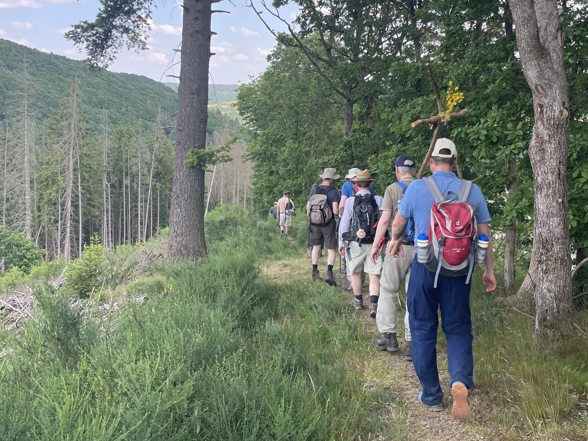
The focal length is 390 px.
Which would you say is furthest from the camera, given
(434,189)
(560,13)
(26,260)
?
(26,260)

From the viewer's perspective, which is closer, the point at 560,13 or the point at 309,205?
the point at 560,13

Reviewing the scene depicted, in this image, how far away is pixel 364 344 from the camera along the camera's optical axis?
14.0 feet

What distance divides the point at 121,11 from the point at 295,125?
13.5m

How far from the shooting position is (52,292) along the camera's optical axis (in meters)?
4.03

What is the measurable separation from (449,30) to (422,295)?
513 cm

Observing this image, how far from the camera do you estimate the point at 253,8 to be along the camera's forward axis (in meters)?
10.0

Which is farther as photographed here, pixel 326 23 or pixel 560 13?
pixel 326 23

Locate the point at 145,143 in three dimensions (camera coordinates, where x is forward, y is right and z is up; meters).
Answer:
(66.50, -25.19, 12.98)

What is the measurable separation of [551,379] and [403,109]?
16.3 ft

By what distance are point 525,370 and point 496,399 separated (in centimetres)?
36

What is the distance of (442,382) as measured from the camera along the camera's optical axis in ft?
11.8

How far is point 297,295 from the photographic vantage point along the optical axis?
623 centimetres

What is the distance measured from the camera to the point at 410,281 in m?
3.18

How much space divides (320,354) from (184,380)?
4.96ft

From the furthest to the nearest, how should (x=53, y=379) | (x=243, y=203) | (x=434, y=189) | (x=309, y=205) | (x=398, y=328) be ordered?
1. (x=243, y=203)
2. (x=309, y=205)
3. (x=398, y=328)
4. (x=434, y=189)
5. (x=53, y=379)

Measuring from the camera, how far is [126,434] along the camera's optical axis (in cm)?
183

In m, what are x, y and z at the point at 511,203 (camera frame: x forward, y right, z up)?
(4.94, 2.74, 0.22)

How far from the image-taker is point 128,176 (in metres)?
66.3

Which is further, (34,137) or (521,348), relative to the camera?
(34,137)

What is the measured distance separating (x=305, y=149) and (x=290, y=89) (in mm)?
3355

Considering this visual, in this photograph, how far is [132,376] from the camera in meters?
2.39

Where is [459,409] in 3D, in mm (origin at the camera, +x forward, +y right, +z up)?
(2844, 1197, -1371)
